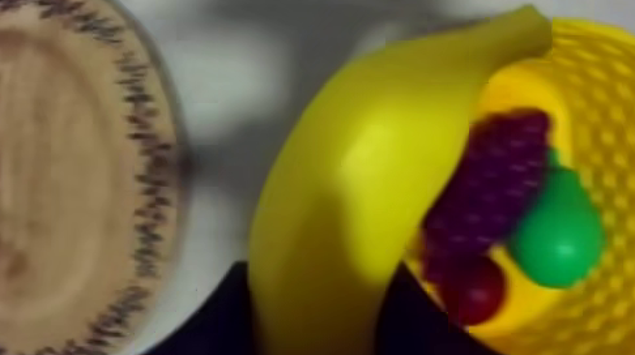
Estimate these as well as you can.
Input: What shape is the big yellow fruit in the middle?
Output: Long and curved
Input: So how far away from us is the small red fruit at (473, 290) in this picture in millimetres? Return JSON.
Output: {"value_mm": 287}
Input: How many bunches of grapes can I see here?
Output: There is one bunch of grapes.
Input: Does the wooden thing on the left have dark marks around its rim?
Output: Yes, it does
